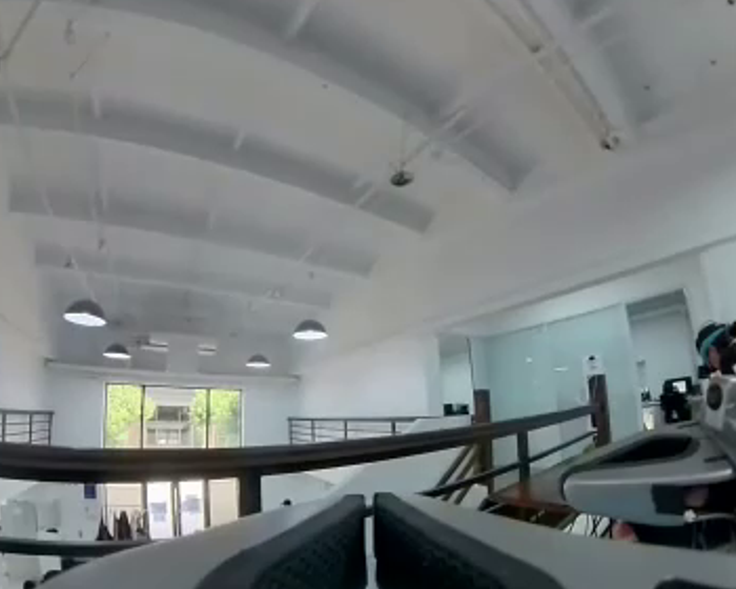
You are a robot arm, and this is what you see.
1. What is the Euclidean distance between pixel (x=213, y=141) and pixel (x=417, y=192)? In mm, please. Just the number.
2664
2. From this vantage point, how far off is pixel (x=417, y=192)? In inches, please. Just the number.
172.7
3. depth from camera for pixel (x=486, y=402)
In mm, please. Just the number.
3598
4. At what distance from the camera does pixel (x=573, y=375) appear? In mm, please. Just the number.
4446
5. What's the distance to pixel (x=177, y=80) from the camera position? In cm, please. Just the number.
249.1
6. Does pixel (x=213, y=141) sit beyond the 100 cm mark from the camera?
yes
